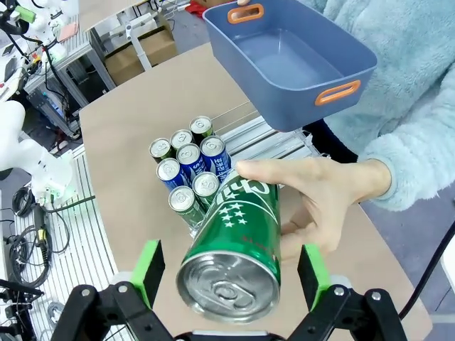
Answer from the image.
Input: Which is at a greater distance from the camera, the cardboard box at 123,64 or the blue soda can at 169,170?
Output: The cardboard box is further away.
